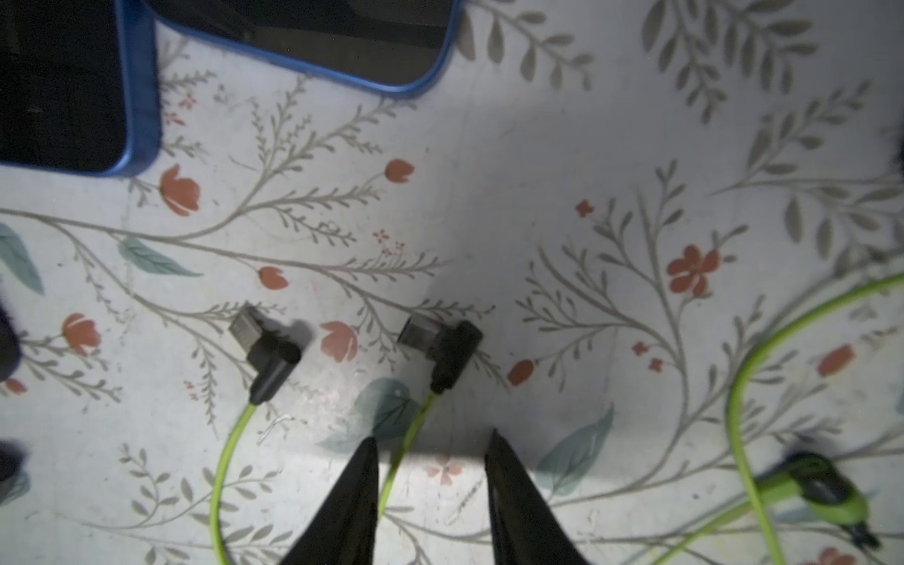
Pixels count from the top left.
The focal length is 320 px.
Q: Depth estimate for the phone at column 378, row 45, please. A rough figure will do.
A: Depth: 3 in.
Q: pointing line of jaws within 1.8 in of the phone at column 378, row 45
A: No.
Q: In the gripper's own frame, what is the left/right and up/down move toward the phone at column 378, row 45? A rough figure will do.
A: Go 1 in left and 4 in up.
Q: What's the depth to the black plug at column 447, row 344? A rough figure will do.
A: Estimated at 3 in.
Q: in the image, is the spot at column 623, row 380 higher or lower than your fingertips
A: The spot at column 623, row 380 is higher in the image.
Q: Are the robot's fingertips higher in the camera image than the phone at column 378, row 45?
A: No.
